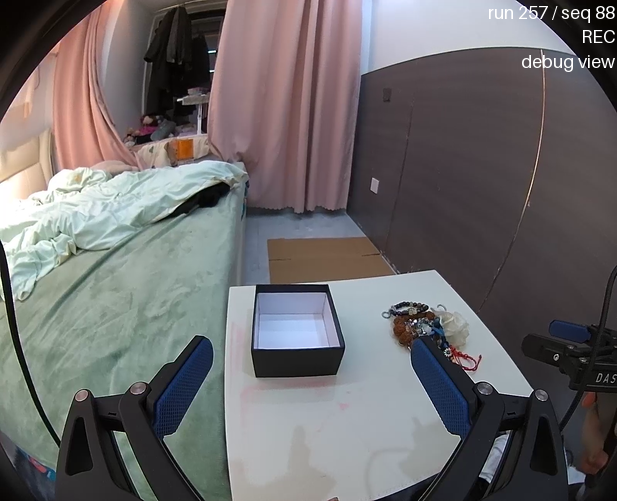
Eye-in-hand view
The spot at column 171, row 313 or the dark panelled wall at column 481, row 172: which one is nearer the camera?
Of the spot at column 171, row 313 and the dark panelled wall at column 481, row 172, nearest the camera position is the spot at column 171, row 313.

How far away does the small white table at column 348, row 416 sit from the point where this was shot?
Along the camera's viewing axis, the small white table at column 348, row 416 is 9.3 inches out.

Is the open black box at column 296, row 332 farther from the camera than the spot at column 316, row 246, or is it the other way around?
Of the two, the open black box at column 296, row 332 and the spot at column 316, row 246, the farther is the spot at column 316, row 246.

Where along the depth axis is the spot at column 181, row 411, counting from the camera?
The spot at column 181, row 411 is at a depth of 2.7 inches.

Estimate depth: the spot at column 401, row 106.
The estimated depth of the spot at column 401, row 106 from the camera is 40.2 inches.

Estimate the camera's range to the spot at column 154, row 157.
From where the picture was taken, the spot at column 154, row 157 is about 54.3 inches away.

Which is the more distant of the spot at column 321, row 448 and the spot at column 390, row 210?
Of the spot at column 321, row 448 and the spot at column 390, row 210, the more remote from the camera is the spot at column 390, row 210.

